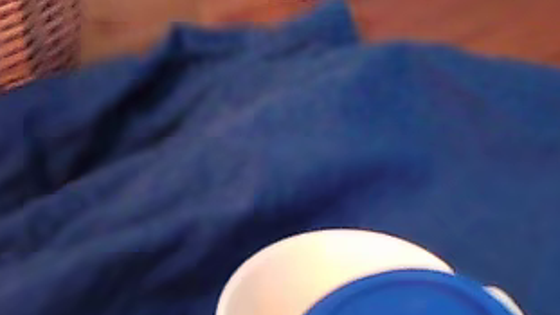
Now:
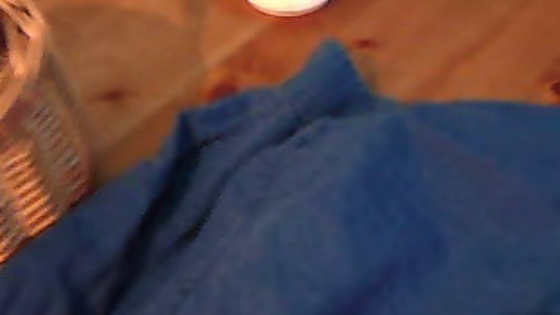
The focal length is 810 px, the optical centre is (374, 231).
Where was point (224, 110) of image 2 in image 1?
[217, 35]
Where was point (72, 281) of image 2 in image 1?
[37, 134]
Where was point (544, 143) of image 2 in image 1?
[540, 93]
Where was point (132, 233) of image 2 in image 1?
[110, 109]
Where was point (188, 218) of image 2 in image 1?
[169, 115]
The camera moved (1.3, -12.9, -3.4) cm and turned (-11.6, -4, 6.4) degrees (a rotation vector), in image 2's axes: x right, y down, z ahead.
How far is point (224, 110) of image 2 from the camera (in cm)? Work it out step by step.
Same point in image 1: (217, 35)
Lens distortion: small
With the camera's turn undone = (217, 35) rotated by (11.6, 4, -6.4) degrees = (235, -129)
Shift in y = -129 - 110 = -239 px
Pixels from centre = -129 - 231 = -360 px
Depth = (focal length * move down - pixels from centre * move ahead) / shift = (810 * (-12.9) - (-360) * (-3.4)) / (-239) = (-10449 - 1224) / (-239) = -11673 / (-239) = 48.8 cm
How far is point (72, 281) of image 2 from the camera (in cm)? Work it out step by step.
Same point in image 1: (37, 134)
Lens distortion: small
With the camera's turn undone = (37, 134) rotated by (11.6, 4, -6.4) degrees = (71, 3)
Shift in y = 3 - 281 = -278 px
Pixels from centre = 3 - 231 = -228 px
Depth = (focal length * move down - pixels from centre * move ahead) / shift = (810 * (-12.9) - (-228) * (-3.4)) / (-278) = (-10449 - 775.2) / (-278) = -11224.2 / (-278) = 40.4 cm
